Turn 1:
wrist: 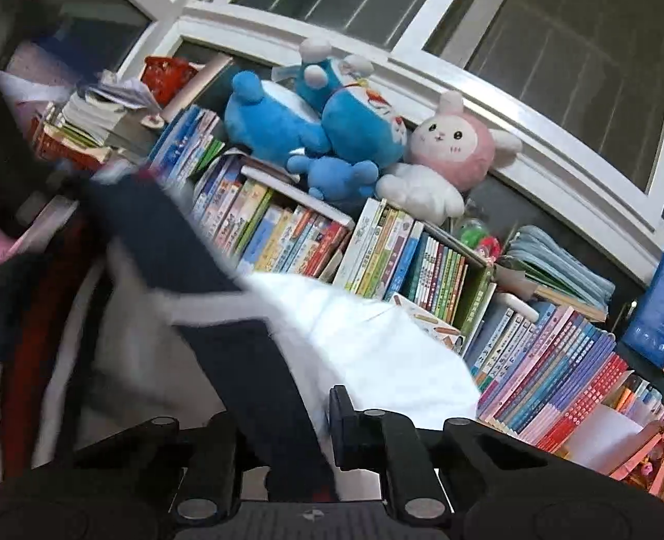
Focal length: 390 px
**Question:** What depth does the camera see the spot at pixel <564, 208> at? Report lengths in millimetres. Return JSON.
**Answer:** {"estimate_mm": 660}

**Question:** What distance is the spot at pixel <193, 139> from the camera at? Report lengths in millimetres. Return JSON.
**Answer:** {"estimate_mm": 587}

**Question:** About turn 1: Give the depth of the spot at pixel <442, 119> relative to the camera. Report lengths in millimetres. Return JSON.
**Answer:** {"estimate_mm": 635}

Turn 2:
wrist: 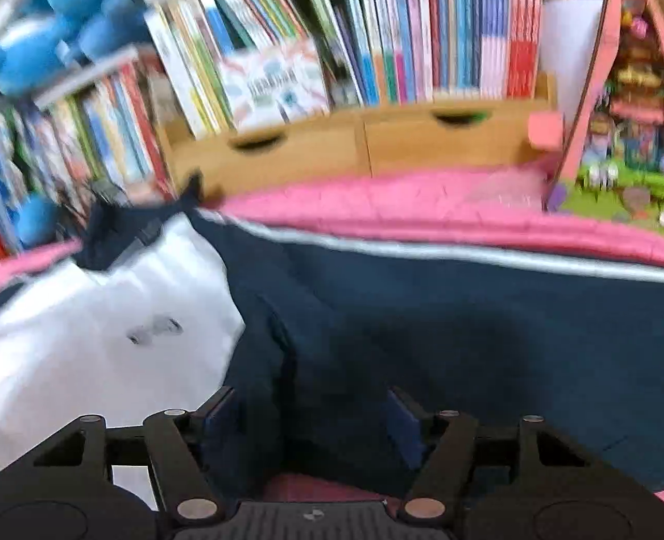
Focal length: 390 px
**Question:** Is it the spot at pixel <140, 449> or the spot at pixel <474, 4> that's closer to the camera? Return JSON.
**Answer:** {"estimate": "spot at pixel <140, 449>"}

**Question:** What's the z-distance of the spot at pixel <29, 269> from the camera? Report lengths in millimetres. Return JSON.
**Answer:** {"estimate_mm": 421}

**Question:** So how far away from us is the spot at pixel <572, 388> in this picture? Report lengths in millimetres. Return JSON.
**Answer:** {"estimate_mm": 157}

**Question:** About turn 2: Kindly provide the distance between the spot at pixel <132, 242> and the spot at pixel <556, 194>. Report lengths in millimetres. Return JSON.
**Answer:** {"estimate_mm": 423}

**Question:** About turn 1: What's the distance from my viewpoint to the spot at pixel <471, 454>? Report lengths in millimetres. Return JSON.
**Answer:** {"estimate_mm": 71}

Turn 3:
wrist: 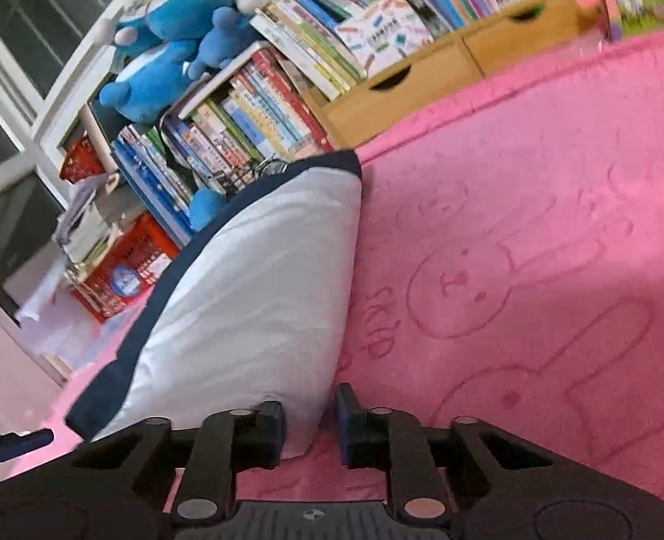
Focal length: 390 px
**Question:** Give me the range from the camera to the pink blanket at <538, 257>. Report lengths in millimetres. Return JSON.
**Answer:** {"estimate_mm": 165}

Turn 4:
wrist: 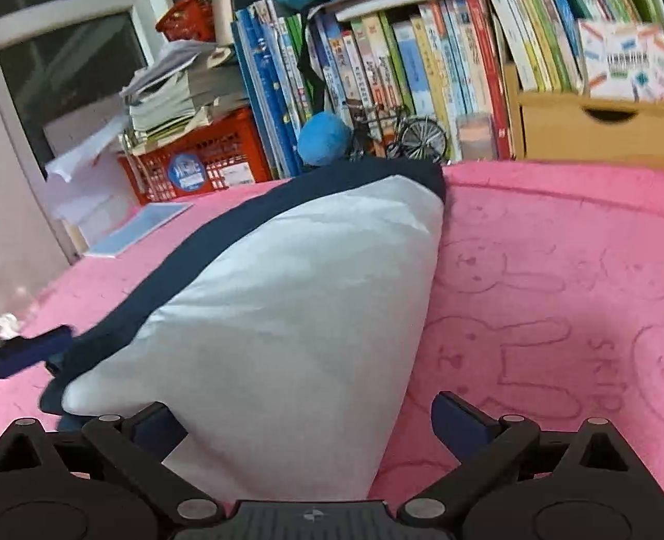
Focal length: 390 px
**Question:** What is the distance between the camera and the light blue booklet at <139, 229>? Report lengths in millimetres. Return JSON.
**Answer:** {"estimate_mm": 627}

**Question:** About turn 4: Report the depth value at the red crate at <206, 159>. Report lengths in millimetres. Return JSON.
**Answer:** {"estimate_mm": 620}

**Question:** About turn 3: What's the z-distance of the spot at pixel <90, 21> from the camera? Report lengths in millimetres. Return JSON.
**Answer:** {"estimate_mm": 731}

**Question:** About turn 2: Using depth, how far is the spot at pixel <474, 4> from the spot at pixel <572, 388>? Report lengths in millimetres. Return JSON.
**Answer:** {"estimate_mm": 429}

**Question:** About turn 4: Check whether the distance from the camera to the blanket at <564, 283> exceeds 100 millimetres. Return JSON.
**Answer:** {"estimate": true}

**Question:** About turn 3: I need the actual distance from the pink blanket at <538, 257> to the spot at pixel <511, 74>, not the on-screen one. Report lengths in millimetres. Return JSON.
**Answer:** {"estimate_mm": 381}

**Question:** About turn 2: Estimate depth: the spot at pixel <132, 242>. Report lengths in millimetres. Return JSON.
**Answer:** {"estimate_mm": 388}

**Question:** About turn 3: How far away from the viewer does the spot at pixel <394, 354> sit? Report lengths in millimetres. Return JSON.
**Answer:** {"estimate_mm": 175}

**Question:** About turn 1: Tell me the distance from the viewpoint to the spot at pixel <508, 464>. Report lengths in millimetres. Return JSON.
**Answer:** {"estimate_mm": 72}

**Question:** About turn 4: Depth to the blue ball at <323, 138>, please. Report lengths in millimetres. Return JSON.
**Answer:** {"estimate_mm": 501}

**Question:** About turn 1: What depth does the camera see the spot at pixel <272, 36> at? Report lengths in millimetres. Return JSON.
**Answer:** {"estimate_mm": 780}

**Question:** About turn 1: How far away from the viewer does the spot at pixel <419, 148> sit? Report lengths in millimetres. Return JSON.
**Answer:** {"estimate_mm": 636}

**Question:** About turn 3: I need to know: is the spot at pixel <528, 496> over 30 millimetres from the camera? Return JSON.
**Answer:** {"estimate": true}

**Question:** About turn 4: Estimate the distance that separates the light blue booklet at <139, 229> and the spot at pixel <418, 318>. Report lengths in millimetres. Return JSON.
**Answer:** {"estimate_mm": 577}

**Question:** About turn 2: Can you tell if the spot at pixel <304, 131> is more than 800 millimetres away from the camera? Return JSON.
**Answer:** {"estimate": false}

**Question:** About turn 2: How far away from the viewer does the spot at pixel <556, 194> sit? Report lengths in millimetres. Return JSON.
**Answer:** {"estimate_mm": 293}

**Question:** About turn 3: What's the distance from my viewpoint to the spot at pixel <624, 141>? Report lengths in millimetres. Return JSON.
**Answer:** {"estimate_mm": 183}

